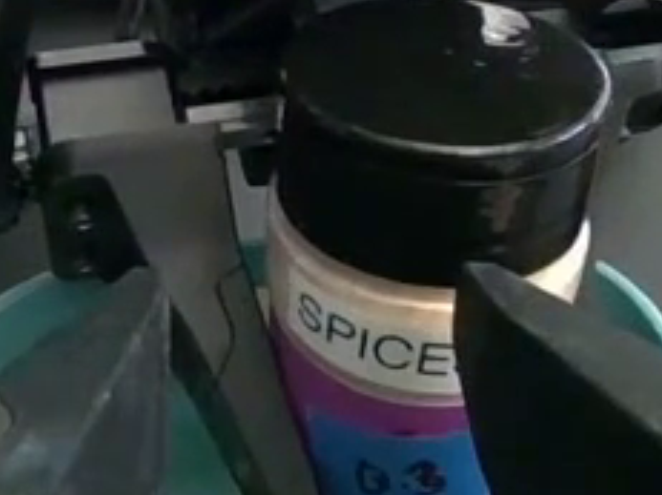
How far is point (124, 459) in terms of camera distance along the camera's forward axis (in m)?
0.081

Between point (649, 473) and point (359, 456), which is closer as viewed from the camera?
point (649, 473)

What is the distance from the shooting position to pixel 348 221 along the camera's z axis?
0.128m

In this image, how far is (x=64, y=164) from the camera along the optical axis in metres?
0.143

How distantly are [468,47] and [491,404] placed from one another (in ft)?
0.200

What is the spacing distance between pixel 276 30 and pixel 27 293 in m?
0.081

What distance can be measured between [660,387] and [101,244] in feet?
0.346

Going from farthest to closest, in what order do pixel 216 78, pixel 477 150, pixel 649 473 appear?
pixel 216 78, pixel 477 150, pixel 649 473

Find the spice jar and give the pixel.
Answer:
(434,359)

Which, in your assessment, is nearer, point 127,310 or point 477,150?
point 127,310

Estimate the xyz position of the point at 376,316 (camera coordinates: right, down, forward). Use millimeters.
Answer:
(6, 9, 132)

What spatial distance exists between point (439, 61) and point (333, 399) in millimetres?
51

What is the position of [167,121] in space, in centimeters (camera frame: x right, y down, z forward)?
(-2.7, -2.1, 15.2)

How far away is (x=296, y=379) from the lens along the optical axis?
5.67 inches

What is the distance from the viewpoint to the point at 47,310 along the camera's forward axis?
7.97 inches

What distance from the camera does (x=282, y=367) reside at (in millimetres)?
149

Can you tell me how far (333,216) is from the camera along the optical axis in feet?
0.424

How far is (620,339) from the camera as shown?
0.088 m
